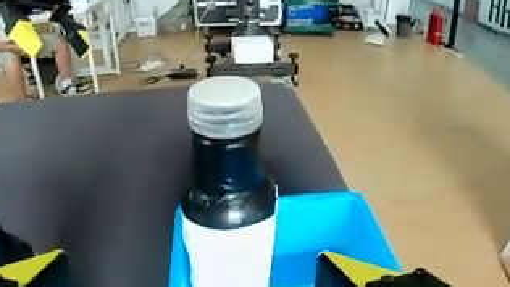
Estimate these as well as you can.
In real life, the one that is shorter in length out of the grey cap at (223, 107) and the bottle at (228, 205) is the grey cap.
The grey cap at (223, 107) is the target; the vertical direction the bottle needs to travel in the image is up.
